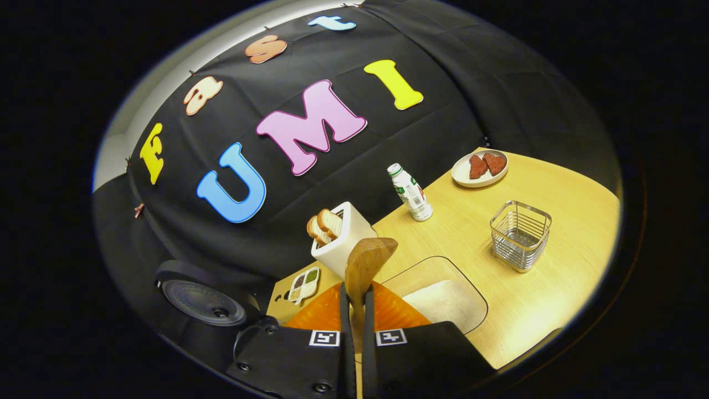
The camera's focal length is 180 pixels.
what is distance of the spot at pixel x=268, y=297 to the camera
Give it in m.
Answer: Approximately 0.734 m.
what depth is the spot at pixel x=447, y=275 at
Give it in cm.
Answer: It's about 30.1 cm away.
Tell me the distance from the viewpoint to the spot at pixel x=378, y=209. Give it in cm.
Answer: Somewhere near 73.8 cm.
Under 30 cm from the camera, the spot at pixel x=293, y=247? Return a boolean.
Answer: false
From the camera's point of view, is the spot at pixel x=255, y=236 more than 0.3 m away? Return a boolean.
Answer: true
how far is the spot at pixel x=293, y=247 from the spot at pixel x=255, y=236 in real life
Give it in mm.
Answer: The distance is about 184 mm.
